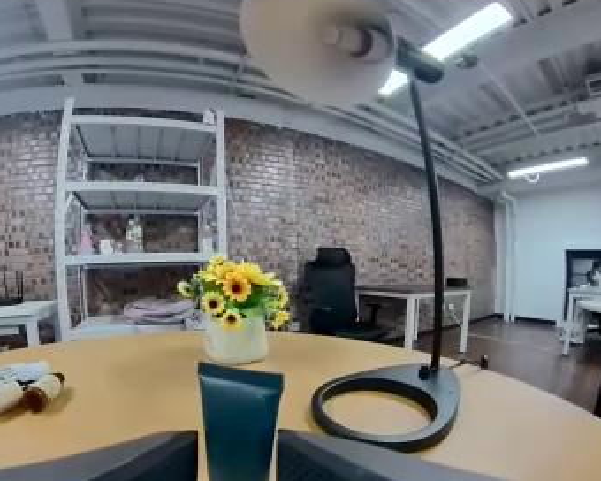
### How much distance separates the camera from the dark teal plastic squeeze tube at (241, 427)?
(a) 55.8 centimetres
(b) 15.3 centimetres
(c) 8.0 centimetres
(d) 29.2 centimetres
c

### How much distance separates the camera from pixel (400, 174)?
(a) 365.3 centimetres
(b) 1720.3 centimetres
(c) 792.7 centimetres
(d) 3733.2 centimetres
a

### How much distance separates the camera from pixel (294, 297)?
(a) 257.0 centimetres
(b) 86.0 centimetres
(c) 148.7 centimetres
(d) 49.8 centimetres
a

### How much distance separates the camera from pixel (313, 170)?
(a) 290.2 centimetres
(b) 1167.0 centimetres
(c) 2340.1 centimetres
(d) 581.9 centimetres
a

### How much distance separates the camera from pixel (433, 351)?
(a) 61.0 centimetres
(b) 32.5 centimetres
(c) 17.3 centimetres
b

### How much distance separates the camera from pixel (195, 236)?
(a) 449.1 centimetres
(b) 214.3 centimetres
b

